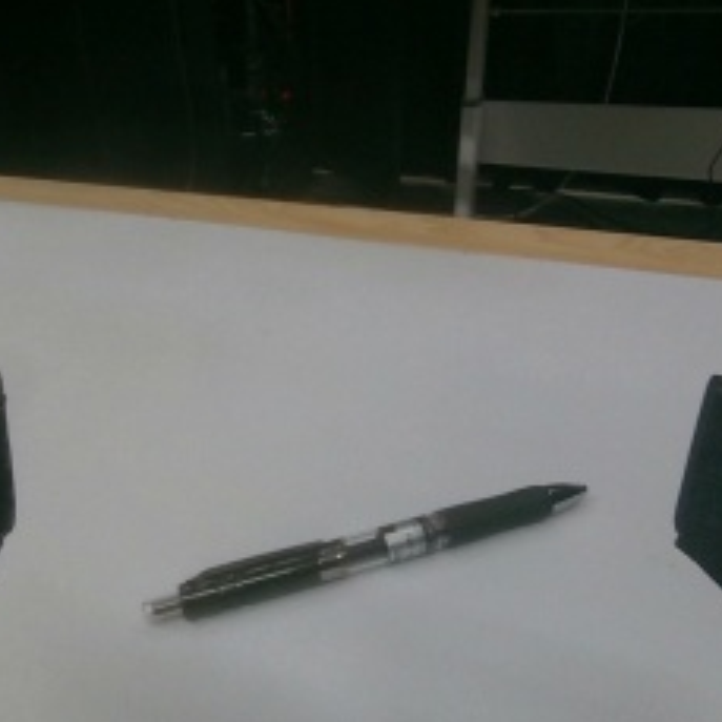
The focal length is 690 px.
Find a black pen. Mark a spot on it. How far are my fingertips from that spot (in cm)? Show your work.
Where the fingertips would meet: pixel (327, 402), depth ≈ 11.2 cm
Black pen: pixel (294, 569), depth ≈ 20.9 cm
Ahead = object depth - fingertip depth = 20.9 - 11.2 = 9.7 cm
Right of the fingertips ≈ -0.2 cm
Down from the fingertips ≈ 5.6 cm
Total distance = sqrt(ahead^2 + right^2 + down^2) = sqrt(9.7^2 + (-0.2)^2 + 5.6^2) = 11.2 cm
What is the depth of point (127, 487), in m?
0.26
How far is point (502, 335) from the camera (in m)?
0.32
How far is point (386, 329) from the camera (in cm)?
33.5
